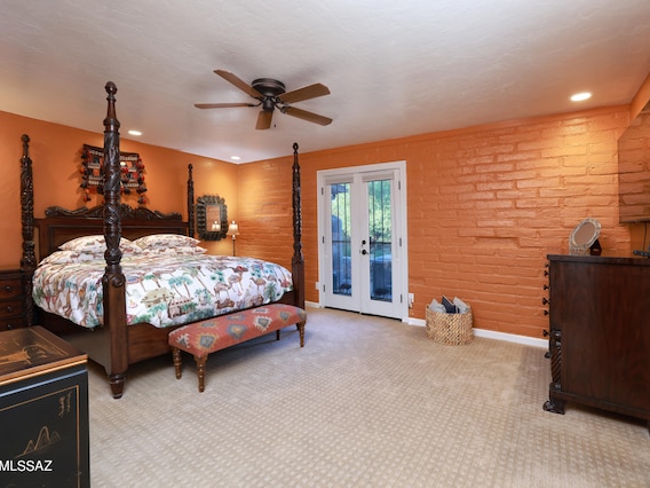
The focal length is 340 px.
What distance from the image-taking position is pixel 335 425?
2070 millimetres

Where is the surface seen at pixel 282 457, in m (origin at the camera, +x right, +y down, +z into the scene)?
(-0.23, 1.13, 1.78)

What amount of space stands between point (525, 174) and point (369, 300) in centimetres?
240

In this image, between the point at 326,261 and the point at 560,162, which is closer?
the point at 560,162

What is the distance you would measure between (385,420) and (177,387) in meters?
1.58

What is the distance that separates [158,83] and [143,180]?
225 centimetres

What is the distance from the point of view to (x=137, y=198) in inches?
178

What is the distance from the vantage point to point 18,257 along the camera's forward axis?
352cm

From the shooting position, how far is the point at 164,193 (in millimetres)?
4831

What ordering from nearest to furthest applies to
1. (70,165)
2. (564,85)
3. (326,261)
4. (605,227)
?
(564,85) < (605,227) < (70,165) < (326,261)

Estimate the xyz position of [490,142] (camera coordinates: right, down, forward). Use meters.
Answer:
(1.80, -1.11, 3.71)

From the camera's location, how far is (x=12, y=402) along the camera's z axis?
1012 millimetres

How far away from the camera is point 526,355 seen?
128 inches

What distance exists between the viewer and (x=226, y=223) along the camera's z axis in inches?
223

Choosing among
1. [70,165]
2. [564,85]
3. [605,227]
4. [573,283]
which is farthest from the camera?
[70,165]

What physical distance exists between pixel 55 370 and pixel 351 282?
3961mm

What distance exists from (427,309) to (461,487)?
234 centimetres

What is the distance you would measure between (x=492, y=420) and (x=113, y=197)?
3.01 m

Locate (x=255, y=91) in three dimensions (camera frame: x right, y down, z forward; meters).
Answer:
(-0.51, -1.13, 2.47)

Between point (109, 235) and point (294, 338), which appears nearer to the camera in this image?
point (109, 235)

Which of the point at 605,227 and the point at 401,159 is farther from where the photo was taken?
the point at 401,159

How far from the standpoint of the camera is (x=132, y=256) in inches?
157

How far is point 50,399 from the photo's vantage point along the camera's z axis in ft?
3.57
